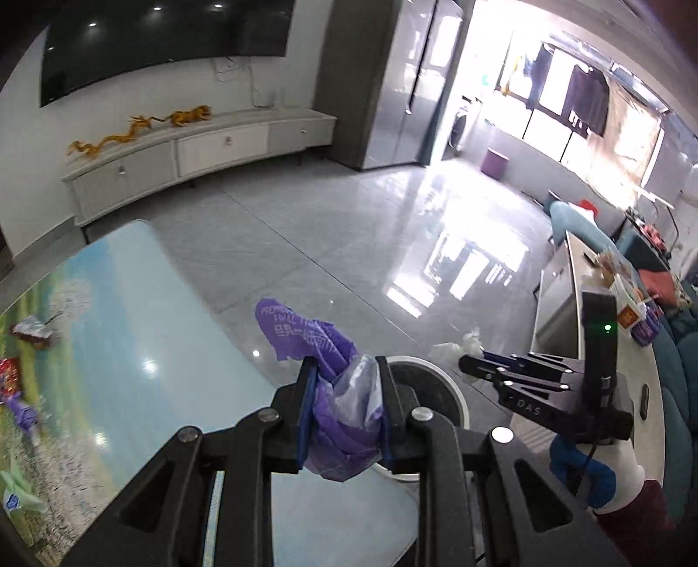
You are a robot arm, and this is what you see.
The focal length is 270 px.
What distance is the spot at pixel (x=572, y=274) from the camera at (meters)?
It's roughly 0.72 meters from the lens.
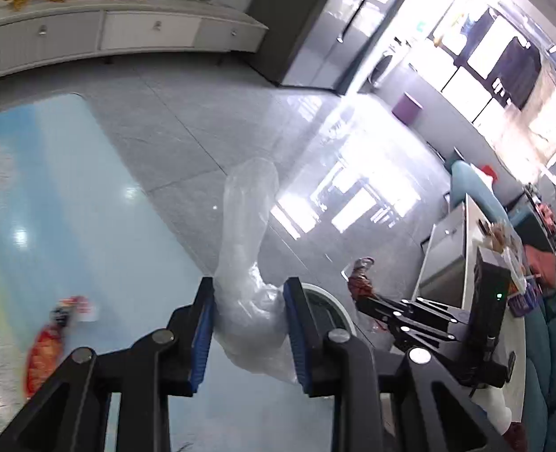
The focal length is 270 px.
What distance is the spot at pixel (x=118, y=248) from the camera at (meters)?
It's roughly 0.23 meters from the lens.
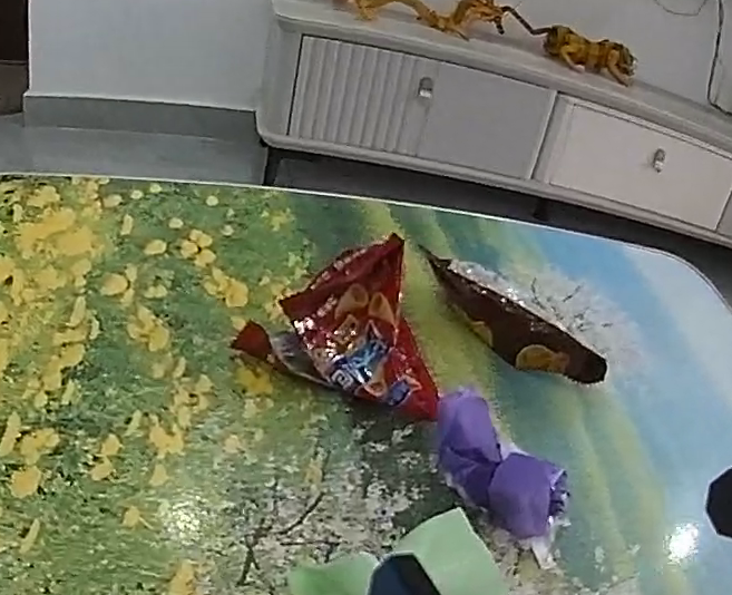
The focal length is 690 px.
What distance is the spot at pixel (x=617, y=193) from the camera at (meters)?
It's roughly 1.64 meters from the lens.
